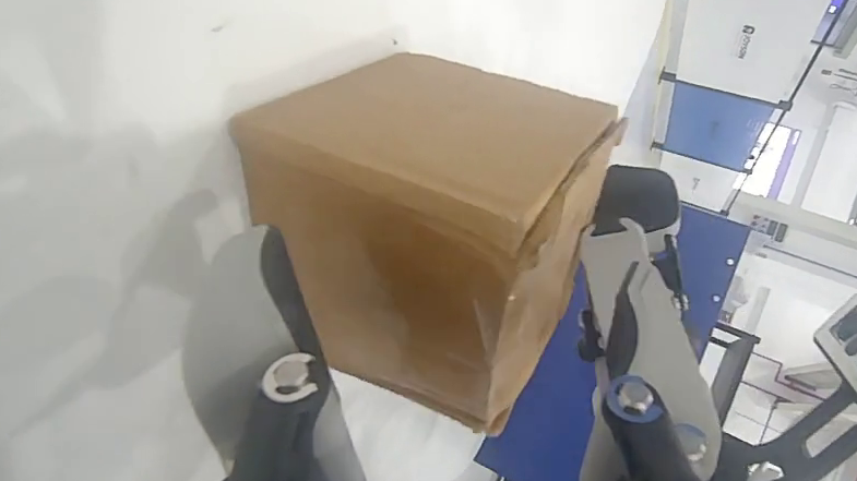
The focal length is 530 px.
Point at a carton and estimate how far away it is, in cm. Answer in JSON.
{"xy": [409, 146], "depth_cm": 12.5}
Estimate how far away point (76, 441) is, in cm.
12.4
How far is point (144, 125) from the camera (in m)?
0.11
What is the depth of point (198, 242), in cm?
13.7
